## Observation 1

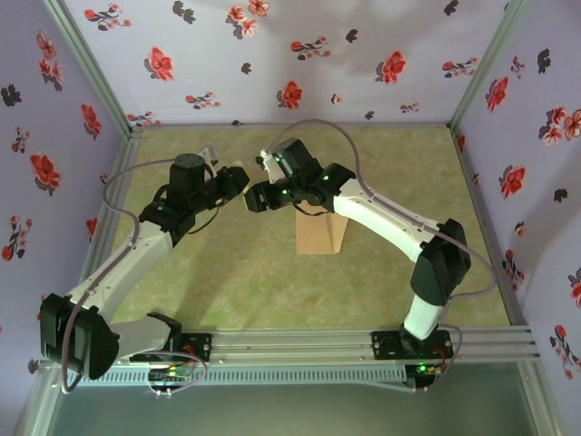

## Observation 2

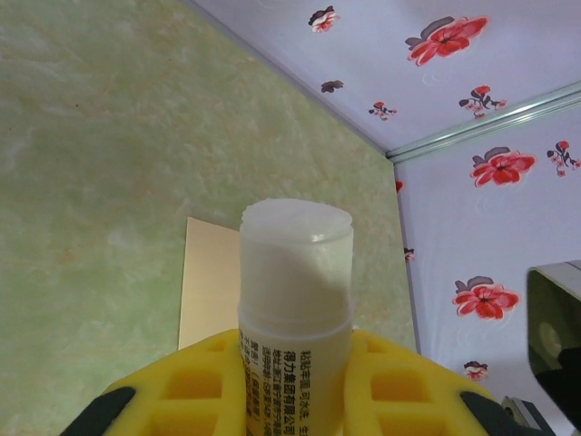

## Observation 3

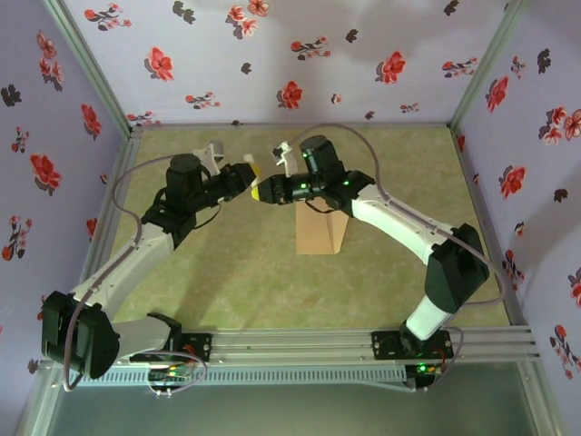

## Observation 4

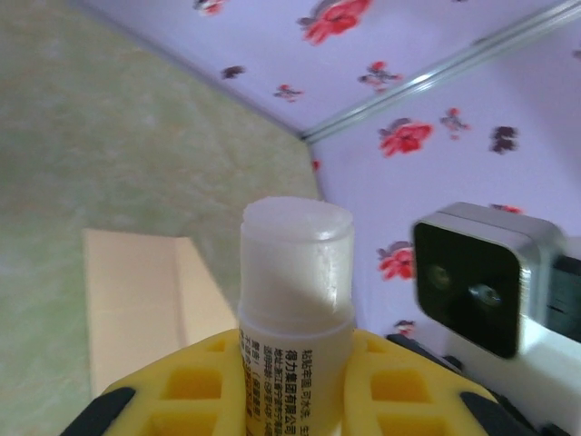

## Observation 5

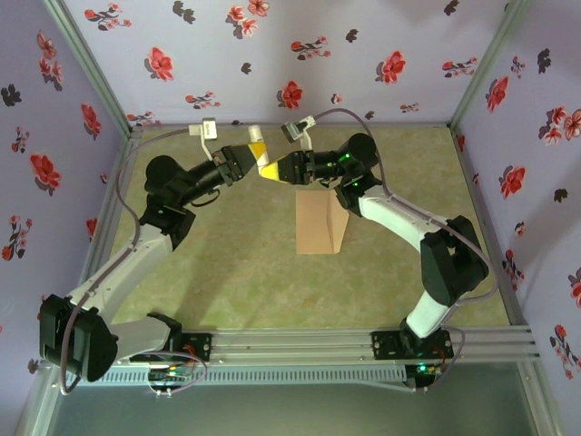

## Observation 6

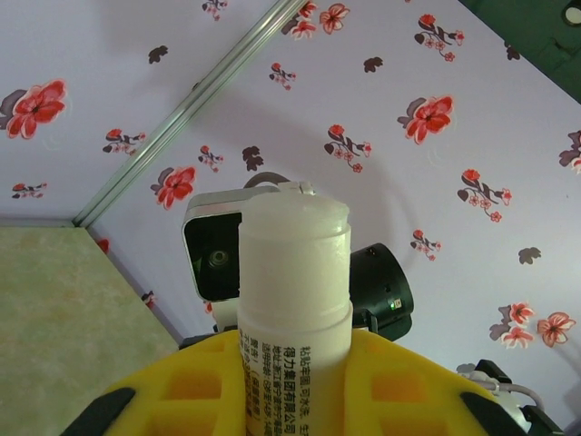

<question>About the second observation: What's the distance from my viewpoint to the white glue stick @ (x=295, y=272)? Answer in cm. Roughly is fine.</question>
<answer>7cm</answer>
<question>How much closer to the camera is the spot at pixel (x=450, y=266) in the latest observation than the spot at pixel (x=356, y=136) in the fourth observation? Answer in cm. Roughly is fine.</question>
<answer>13cm</answer>
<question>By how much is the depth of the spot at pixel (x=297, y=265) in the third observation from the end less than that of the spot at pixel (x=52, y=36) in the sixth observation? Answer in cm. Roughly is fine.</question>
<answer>42cm</answer>
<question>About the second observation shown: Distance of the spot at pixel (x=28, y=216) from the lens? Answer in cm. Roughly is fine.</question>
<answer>26cm</answer>
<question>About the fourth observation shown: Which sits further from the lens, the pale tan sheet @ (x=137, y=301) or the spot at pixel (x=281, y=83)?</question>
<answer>the spot at pixel (x=281, y=83)</answer>
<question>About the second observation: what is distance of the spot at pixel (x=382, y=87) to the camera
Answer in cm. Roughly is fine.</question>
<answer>66cm</answer>
